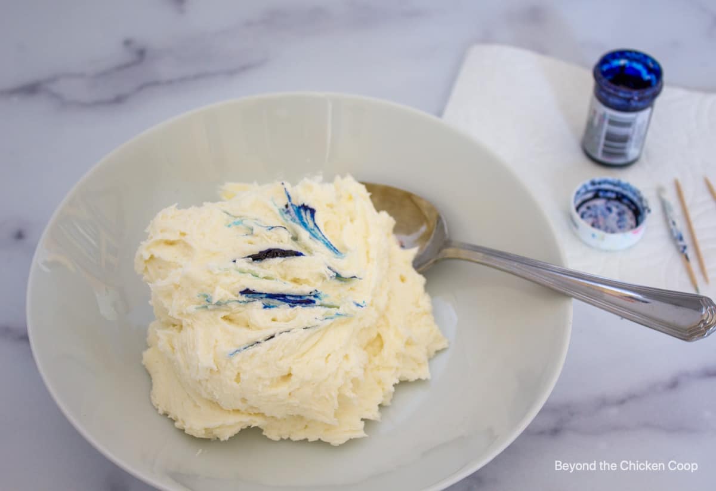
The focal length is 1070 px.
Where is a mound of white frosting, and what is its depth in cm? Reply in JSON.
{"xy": [281, 312], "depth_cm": 38.0}
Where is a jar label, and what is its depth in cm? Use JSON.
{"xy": [615, 133], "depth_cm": 46.4}
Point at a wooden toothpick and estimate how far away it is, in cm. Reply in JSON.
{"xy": [691, 230], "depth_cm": 45.1}
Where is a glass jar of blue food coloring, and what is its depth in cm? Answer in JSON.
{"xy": [620, 107], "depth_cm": 45.4}
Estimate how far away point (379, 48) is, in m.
0.541
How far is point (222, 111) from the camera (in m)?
0.439
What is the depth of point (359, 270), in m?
0.394
